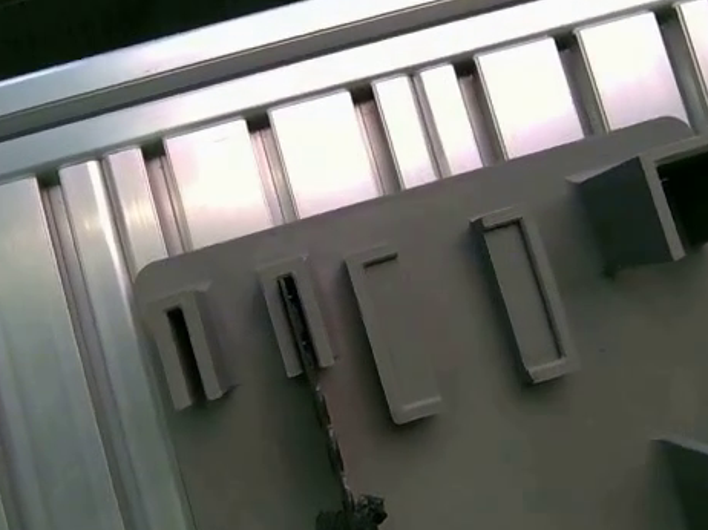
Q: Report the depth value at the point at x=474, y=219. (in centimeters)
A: 21.3 centimeters
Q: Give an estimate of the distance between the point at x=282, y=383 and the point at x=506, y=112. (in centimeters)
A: 12.7 centimeters
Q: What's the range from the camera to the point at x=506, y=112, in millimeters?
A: 229 millimeters
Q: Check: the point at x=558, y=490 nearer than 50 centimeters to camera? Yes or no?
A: yes
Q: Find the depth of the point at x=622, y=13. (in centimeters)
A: 23.8 centimeters
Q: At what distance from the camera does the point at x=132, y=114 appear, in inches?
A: 8.4 inches
